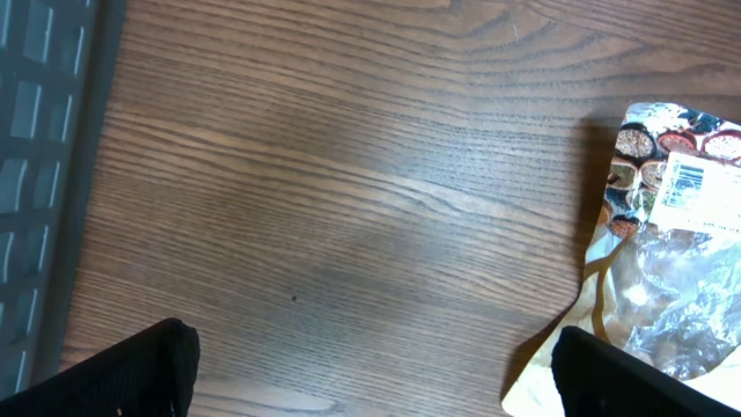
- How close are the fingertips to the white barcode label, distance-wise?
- Distance from the fingertips to the white barcode label: 0.218 m.
